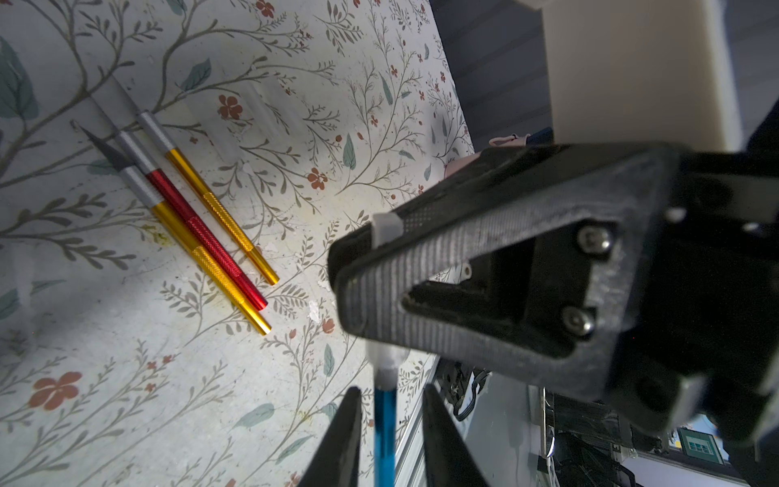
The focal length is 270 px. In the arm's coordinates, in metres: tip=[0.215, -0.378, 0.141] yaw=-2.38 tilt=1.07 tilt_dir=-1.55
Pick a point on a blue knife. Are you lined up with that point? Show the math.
Blue knife: at (386, 422)
Spot straight below the gripper: (240, 361)
Gap right in the picture: about -0.013 m, after correcting for the viewing angle (in raw pixels, the point is right of the landing spot)
Gap up in the picture: about -0.002 m
Picture right, in the arm's axes = (cos(yaw), sin(yaw)) = (cos(-2.38), sin(-2.38)) = (-0.724, -0.690)
Picture up, in the arm's axes = (-sin(yaw), cos(yaw)) = (0.690, -0.724)
Move = gap right * picture right + gap up * picture up = -0.013 * (-0.724, -0.690) + (-0.002) * (0.690, -0.724) = (0.008, 0.010) m
Goal = tip + move = (0.215, -0.378) + (0.008, 0.010) = (0.223, -0.368) m
Length of the move = sqrt(0.008^2 + 0.010^2) = 0.013 m
Lined up (within 0.02 m)? 0.013 < 0.02, so yes
